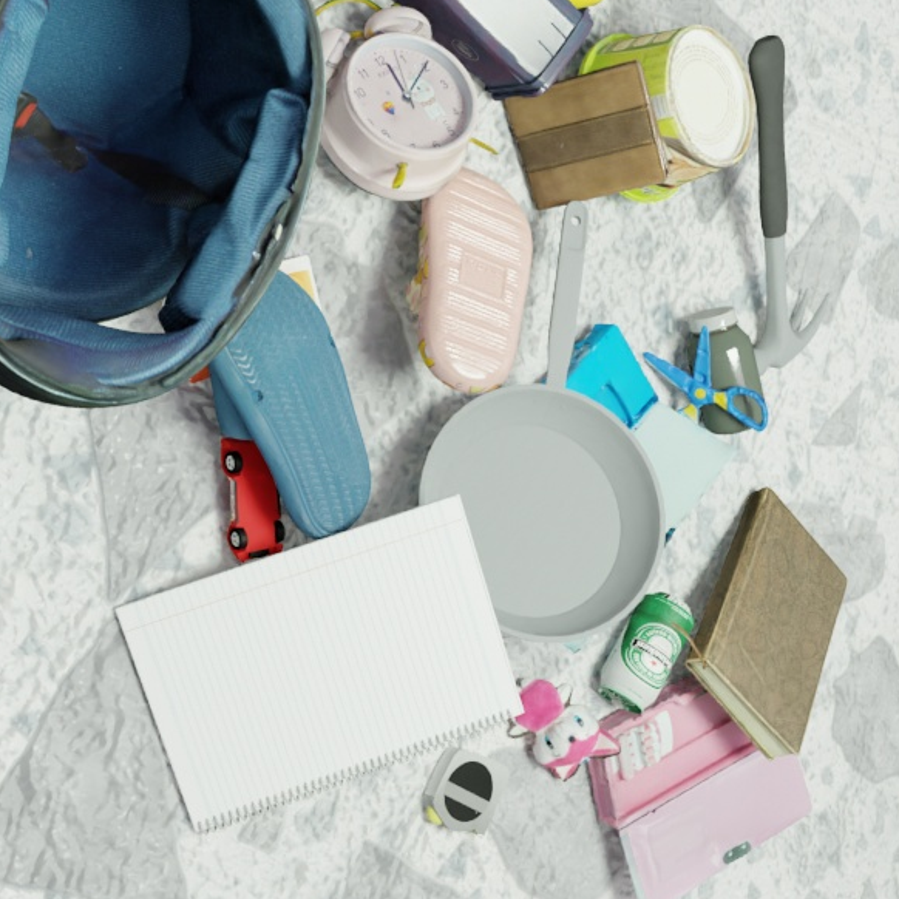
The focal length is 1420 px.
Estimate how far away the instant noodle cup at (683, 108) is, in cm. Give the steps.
Edges: (615, 34), (670, 197)
True size ≈ 14.5 cm
Size in the image = √((670 - 615)² + (197 - 34)²) = 172 px
Distance from the camera = focal length · true size / size in the image = 1420 · 14.5 / 172 = 119.7 cm
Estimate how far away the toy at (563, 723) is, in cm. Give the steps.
Edges: (526, 682), (595, 757)
True size ≈ 8.4 cm
Size in the image = √((595 - 526)² + (757 - 682)²) = 102 px
Distance from the camera = focal length · true size / size in the image = 1420 · 8.4 / 102 = 116.9 cm
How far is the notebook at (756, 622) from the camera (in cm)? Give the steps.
Edges: (761, 488), (770, 758)
True size ≈ 24.6 cm
Size in the image = √((770 - 761)² + (758 - 488)²) = 270 px
Distance from the camera = focal length · true size / size in the image = 1420 · 24.6 / 270 = 129.4 cm
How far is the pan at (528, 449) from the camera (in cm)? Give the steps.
Edges: (584, 205), (525, 637)
True size ≈ 34.2 cm
Size in the image = √((584 - 525)² + (637 - 205)²) = 436 px
Distance from the camera = focal length · true size / size in the image = 1420 · 34.2 / 436 = 111.4 cm
